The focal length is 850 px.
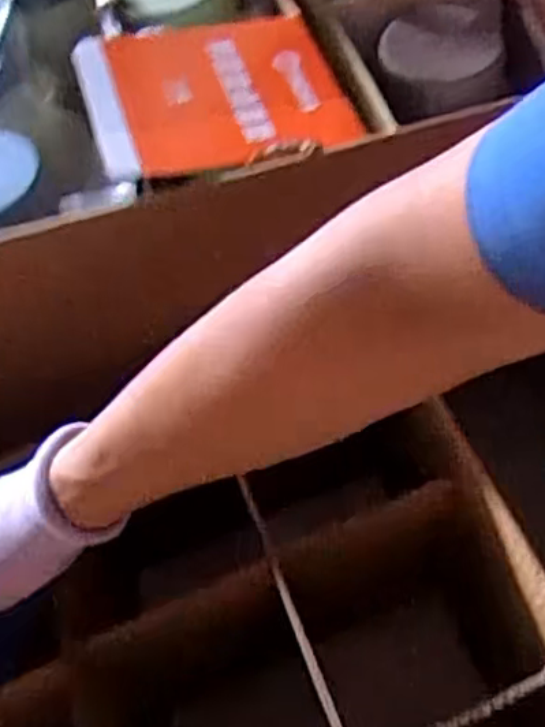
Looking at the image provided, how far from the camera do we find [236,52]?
60.2 centimetres

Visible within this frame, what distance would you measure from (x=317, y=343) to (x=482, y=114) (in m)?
0.296

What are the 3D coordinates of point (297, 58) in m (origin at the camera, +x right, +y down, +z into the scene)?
(0.018, -0.220, 0.601)

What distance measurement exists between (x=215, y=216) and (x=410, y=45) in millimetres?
211

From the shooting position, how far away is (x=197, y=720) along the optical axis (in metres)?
0.593

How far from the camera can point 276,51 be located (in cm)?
60.8

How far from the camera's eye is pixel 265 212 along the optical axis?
0.535m

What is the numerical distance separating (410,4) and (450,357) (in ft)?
1.367

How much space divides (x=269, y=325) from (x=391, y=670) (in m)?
0.447

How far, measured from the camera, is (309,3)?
643 millimetres

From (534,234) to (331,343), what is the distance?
0.089 m

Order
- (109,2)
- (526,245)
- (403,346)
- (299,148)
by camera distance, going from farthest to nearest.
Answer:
(109,2) > (299,148) > (403,346) > (526,245)

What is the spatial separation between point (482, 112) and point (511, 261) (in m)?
0.317

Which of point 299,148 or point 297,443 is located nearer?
point 297,443

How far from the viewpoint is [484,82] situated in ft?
1.897

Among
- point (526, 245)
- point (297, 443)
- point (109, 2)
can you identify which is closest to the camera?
point (526, 245)

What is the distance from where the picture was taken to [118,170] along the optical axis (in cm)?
52.7

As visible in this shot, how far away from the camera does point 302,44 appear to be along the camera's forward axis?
1.991 feet

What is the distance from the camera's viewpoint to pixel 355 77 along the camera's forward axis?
59.8cm

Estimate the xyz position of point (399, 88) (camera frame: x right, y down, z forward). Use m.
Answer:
(0.092, -0.198, 0.599)

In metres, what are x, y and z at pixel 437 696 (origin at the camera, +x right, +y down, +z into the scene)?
(0.128, 0.256, 0.659)

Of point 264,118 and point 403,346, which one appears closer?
point 403,346

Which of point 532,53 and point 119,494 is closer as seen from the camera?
point 119,494
